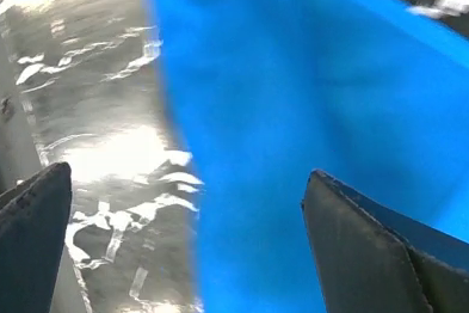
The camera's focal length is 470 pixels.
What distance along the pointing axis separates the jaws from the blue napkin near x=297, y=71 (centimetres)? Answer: Approx. 6.2 centimetres.
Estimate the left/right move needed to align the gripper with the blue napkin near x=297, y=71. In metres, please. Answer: 0.049 metres right or so.
